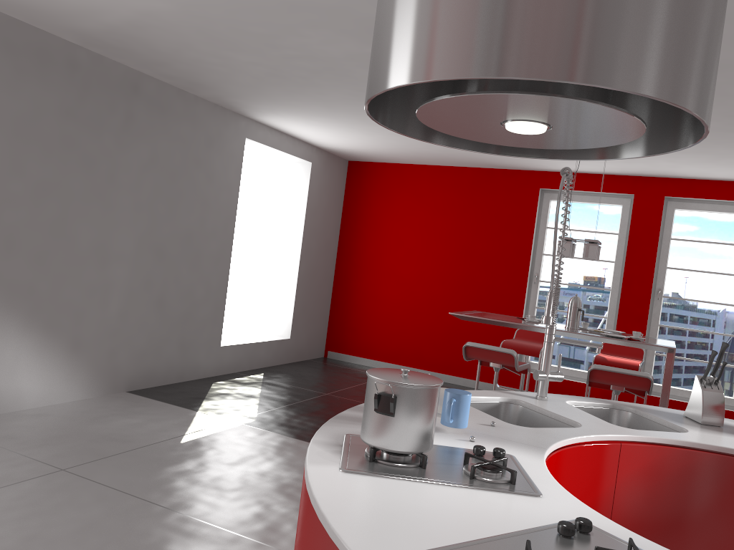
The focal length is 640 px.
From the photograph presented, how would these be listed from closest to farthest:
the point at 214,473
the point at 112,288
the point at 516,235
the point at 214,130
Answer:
1. the point at 214,473
2. the point at 112,288
3. the point at 214,130
4. the point at 516,235

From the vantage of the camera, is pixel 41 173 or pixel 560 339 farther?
pixel 41 173

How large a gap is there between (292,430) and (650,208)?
14.7ft

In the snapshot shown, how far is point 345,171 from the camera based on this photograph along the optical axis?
27.1ft

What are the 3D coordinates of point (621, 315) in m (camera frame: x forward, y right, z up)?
(6.84, 2.73, -0.44)

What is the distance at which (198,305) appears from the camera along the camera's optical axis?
5.99 meters

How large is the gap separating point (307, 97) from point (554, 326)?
11.0 feet

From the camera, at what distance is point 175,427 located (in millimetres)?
4510

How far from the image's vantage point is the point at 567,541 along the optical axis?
1.17 meters

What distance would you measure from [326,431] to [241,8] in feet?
8.43

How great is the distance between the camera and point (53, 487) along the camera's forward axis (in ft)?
10.6

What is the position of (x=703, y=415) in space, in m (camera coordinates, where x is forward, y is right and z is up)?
(2.46, 1.30, -0.54)

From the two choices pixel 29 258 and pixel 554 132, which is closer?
pixel 554 132

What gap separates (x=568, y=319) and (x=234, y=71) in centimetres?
324

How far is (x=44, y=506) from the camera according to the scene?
118 inches

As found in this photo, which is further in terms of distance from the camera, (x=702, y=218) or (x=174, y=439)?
(x=702, y=218)

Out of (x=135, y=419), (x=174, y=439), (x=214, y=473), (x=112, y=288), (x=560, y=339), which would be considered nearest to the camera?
(x=560, y=339)

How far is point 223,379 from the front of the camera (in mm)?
6233

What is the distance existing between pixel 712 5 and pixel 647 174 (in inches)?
242

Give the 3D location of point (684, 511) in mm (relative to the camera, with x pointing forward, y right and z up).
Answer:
(2152, 1074, -802)

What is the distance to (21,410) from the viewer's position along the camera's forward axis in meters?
4.44

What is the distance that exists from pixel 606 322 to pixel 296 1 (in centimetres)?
521

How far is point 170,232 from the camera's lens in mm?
5550
